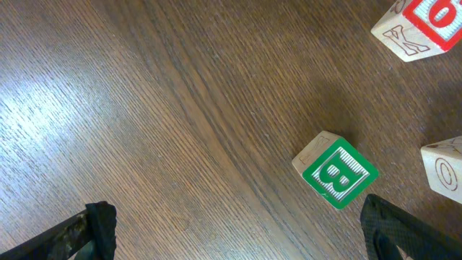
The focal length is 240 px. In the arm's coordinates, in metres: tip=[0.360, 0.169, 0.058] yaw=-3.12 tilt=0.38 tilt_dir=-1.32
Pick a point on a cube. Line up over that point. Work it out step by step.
Cube: pixel (442, 154)
Where the gripper would land: (238, 170)
Offset right in the picture ~ 0.117 m
Offset up in the picture ~ 0.018 m
Picture right, in the arm's axes = (cos(yaw), sin(yaw)) = (cos(-3.12), sin(-3.12)) = (-1.000, -0.022)
Picture up, in the arm's axes = (-sin(yaw), cos(yaw)) = (0.022, -1.000)
Move = offset right * picture right + offset up * picture up = 0.117 * (-1.000, -0.022) + 0.018 * (0.022, -1.000) = (-0.117, -0.021) m
Goal = tip + move = (0.360, 0.169) + (-0.117, -0.021) = (0.243, 0.148) m
Distance to move = sqrt((-0.117)**2 + (-0.021)**2) = 0.119 m
Already lined up (within 0.02 m)? 0.119 >= 0.02, so no
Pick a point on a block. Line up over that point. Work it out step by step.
Block: pixel (417, 29)
Where the gripper would land: (238, 170)
Offset right in the picture ~ 0.091 m
Offset up in the picture ~ 0.083 m
Picture right, in the arm's axes = (cos(yaw), sin(yaw)) = (cos(-3.12), sin(-3.12)) = (-1.000, -0.022)
Picture up, in the arm's axes = (-sin(yaw), cos(yaw)) = (0.022, -1.000)
Move = offset right * picture right + offset up * picture up = 0.091 * (-1.000, -0.022) + 0.083 * (0.022, -1.000) = (-0.089, -0.085) m
Goal = tip + move = (0.360, 0.169) + (-0.089, -0.085) = (0.271, 0.084) m
Distance to move = sqrt((-0.089)**2 + (-0.085)**2) = 0.123 m
Already lined up (within 0.02 m)? 0.123 >= 0.02, so no
